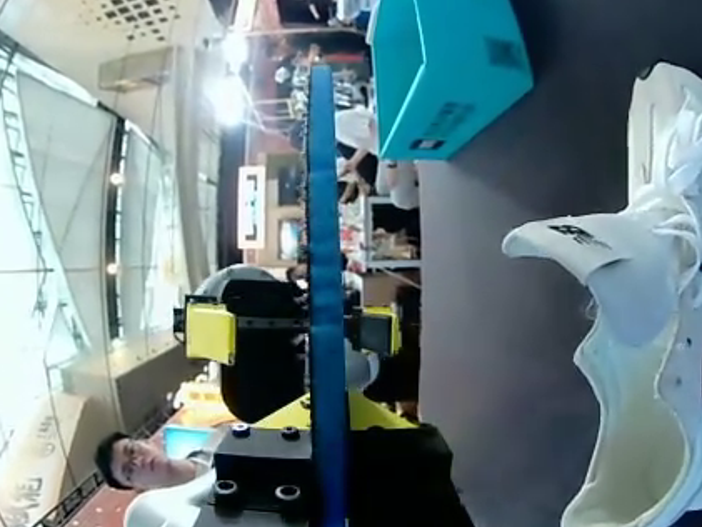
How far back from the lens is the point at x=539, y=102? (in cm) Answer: 33.7 cm
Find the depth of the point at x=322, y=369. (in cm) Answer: 7.6 cm
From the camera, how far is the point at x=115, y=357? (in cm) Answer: 456.1 cm
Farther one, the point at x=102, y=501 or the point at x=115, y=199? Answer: the point at x=115, y=199
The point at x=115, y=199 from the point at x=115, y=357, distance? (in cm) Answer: 261.7 cm
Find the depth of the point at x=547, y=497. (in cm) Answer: 29.5 cm
